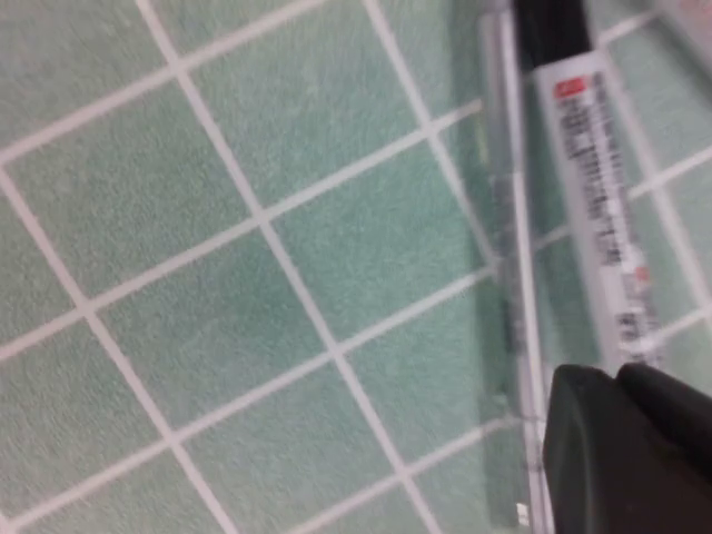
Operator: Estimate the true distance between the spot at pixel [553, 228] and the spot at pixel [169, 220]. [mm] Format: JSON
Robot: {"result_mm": 90}
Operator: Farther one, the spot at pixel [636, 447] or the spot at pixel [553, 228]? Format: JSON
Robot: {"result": "spot at pixel [553, 228]"}
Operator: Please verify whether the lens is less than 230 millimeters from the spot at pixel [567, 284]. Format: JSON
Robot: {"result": true}
